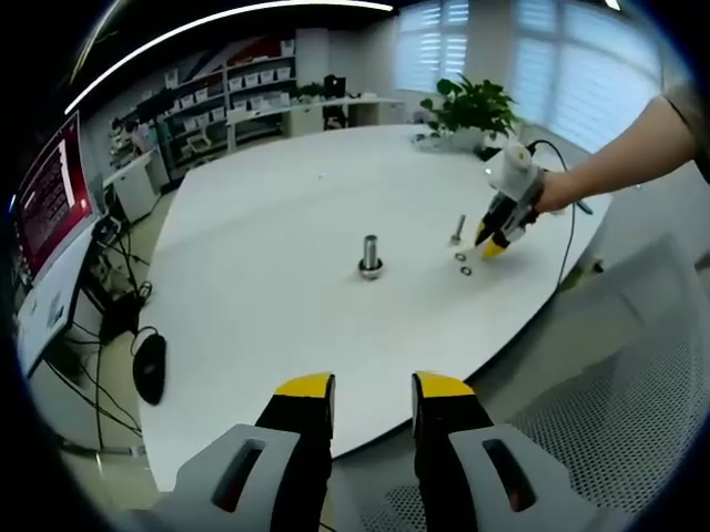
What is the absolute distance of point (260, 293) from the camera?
1.088 feet

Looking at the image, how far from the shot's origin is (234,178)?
2.142 feet

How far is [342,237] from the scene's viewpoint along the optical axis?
42.4 centimetres

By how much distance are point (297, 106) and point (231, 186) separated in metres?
2.475

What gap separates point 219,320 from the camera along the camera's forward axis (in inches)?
11.49

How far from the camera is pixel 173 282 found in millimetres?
338

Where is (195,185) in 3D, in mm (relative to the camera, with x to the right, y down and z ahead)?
(-642, -313, 653)

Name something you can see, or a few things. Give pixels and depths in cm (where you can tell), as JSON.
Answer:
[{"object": "small stud", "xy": [457, 231], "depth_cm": 40.9}, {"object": "large stud", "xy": [372, 255], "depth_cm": 33.1}, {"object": "monitor", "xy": [44, 204]}, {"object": "potted plant", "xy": [472, 105], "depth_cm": 68.8}]

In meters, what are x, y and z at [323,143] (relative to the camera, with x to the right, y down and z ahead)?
(-0.196, -0.539, 0.885)

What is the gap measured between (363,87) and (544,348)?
530.0 cm

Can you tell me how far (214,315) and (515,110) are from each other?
113.45 inches

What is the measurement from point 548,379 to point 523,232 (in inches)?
8.78

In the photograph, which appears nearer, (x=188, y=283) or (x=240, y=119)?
(x=188, y=283)

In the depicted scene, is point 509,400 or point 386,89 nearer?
point 509,400

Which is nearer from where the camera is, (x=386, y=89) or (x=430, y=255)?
(x=430, y=255)

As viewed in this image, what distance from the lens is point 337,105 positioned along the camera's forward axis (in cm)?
326.8

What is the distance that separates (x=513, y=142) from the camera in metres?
0.228

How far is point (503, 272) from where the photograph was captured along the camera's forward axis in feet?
1.217
